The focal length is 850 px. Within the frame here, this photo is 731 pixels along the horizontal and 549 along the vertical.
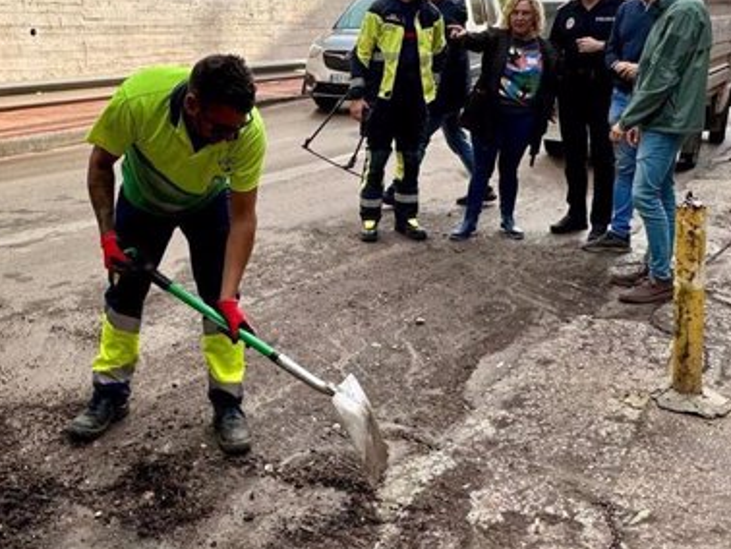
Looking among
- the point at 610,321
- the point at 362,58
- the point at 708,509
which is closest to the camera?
the point at 708,509

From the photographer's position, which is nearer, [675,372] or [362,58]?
[675,372]

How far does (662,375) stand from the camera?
13.7 ft

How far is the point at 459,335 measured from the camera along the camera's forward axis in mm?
4570

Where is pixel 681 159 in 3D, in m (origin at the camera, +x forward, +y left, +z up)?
(9.28, -3.27, 1.22)

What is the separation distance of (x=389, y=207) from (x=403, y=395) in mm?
3550

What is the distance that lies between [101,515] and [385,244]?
369cm

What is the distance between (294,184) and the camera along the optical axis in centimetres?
816

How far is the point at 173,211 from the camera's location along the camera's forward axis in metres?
3.23

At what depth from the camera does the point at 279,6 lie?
63.8 ft

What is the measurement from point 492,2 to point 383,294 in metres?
10.6

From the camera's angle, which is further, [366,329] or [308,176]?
[308,176]

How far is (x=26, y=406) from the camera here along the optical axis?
11.4ft

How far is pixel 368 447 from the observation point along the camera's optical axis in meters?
2.95

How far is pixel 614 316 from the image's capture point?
4.96 m

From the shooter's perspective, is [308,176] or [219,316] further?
[308,176]

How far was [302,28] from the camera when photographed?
20.4 meters

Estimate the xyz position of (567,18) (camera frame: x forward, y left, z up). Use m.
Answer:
(6.36, -1.47, 1.89)

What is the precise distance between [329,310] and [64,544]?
7.79ft

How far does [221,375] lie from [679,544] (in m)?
1.68

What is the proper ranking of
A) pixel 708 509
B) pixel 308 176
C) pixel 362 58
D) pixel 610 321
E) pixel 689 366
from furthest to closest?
1. pixel 308 176
2. pixel 362 58
3. pixel 610 321
4. pixel 689 366
5. pixel 708 509

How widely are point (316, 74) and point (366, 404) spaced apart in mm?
11028

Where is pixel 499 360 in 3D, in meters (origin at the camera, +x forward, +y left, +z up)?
(4.28, -0.64, -0.42)
